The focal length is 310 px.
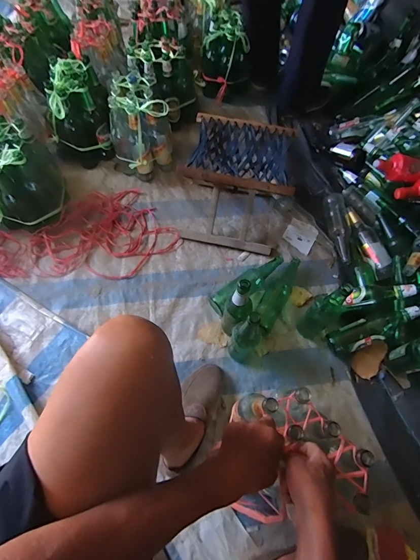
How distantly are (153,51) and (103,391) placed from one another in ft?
4.254

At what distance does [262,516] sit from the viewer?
0.533 meters

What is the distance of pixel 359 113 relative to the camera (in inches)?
56.53

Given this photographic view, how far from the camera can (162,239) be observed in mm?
1049

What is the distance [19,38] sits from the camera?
3.956 feet

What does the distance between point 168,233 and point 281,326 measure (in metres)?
0.491

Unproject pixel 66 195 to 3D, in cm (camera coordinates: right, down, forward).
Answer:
(-52.9, -31.2, 113.2)

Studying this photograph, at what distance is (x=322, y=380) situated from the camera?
0.851 m

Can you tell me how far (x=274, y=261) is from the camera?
0.990m

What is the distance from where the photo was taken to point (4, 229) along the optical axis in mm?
1031

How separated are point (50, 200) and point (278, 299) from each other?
0.800 metres

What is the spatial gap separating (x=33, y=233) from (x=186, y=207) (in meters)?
0.521

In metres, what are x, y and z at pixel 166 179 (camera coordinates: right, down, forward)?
(-0.168, -0.390, 1.190)

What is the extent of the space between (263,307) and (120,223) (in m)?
0.564

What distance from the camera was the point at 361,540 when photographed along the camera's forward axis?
0.676 meters

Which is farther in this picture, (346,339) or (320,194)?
(320,194)

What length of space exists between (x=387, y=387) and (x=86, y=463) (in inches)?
32.09

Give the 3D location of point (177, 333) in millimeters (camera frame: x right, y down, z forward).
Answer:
(-93, 155, 890)

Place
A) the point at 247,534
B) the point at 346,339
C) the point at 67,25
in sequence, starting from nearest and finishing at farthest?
the point at 247,534
the point at 346,339
the point at 67,25

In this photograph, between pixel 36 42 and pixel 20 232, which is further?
pixel 36 42

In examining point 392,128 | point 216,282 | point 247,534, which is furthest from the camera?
point 392,128

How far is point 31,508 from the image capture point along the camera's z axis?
0.981 ft

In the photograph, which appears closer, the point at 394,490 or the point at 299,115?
the point at 394,490
